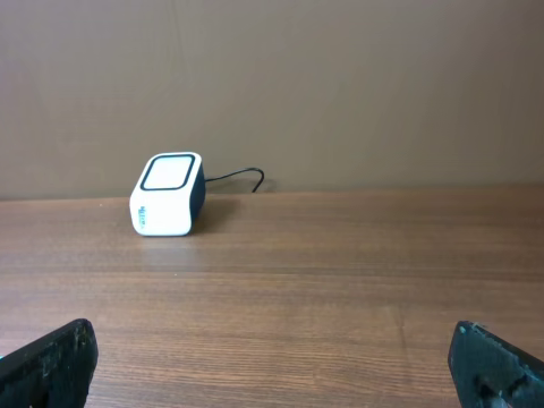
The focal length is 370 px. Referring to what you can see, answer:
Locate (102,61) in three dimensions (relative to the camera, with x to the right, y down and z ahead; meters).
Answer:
(-0.269, -0.226, 0.580)

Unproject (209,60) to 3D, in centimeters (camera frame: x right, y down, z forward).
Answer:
(-9.6, -21.9, 56.0)

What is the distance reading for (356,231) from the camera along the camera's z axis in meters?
0.495

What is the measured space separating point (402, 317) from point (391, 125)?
32.6 centimetres

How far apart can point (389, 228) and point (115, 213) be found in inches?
17.13

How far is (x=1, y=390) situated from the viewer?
0.063 metres

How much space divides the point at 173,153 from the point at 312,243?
0.264 meters

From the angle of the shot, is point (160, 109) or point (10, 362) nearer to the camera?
point (10, 362)

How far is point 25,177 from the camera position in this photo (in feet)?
2.292

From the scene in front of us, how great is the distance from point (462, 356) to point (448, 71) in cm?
53.3

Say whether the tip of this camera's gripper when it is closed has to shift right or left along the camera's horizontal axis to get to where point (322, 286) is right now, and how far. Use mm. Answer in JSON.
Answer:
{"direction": "right", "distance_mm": 55}

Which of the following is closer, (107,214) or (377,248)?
(377,248)

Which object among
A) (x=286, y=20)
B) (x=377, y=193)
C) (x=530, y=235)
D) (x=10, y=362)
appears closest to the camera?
(x=10, y=362)

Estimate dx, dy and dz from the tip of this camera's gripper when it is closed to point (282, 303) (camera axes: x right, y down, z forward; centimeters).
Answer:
(1.1, 6.7, 28.4)

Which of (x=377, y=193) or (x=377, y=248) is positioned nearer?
(x=377, y=248)

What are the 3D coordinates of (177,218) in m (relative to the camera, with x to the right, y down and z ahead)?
(-0.131, 0.020, 0.512)

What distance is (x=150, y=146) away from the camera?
63.8cm

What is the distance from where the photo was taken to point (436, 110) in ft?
1.806

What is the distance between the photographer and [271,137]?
0.603m

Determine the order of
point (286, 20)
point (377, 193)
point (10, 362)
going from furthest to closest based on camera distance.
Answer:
point (377, 193) > point (286, 20) > point (10, 362)

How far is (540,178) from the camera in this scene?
57.8cm

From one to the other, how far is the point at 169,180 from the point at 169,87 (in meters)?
0.164

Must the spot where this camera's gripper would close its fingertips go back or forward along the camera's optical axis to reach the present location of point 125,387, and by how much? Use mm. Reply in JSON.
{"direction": "forward", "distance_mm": 208}

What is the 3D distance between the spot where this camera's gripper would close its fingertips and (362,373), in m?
0.236

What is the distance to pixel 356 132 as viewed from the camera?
0.581m

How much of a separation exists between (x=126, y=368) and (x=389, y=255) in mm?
303

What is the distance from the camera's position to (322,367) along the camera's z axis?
0.998ft
